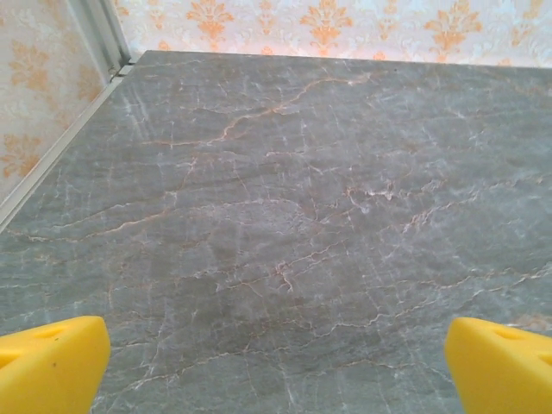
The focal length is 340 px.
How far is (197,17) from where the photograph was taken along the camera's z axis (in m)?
0.421

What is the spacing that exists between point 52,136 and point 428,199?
16.26 inches

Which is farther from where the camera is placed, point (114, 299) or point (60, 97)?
point (60, 97)

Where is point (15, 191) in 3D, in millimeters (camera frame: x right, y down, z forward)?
(-231, -15, 302)

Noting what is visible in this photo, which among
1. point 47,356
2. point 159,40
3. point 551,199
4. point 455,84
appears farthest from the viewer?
point 159,40

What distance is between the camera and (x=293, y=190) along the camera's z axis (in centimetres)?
28.1

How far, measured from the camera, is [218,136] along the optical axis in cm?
32.8

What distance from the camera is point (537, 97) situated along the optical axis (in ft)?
1.137

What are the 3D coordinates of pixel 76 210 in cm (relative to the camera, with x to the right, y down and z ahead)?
(-16.0, 0.3, 27.6)

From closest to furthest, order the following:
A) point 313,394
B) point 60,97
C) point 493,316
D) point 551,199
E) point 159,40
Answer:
point 313,394, point 493,316, point 551,199, point 60,97, point 159,40

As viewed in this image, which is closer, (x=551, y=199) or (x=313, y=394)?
(x=313, y=394)

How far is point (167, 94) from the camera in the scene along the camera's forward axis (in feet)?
1.240

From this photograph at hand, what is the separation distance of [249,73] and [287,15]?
8.2 cm

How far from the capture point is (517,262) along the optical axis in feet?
0.757

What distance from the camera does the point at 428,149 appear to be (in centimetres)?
30.5

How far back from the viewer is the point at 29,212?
27.7 cm

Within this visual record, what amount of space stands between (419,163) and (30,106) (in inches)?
15.93

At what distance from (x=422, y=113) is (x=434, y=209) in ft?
0.411

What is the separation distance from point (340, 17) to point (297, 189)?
23.8cm

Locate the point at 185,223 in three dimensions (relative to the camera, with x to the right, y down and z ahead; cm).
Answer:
(-6.7, 1.2, 26.3)

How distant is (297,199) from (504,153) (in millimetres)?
192

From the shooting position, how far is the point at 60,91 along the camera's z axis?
1.324ft

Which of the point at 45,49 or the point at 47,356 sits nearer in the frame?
the point at 47,356
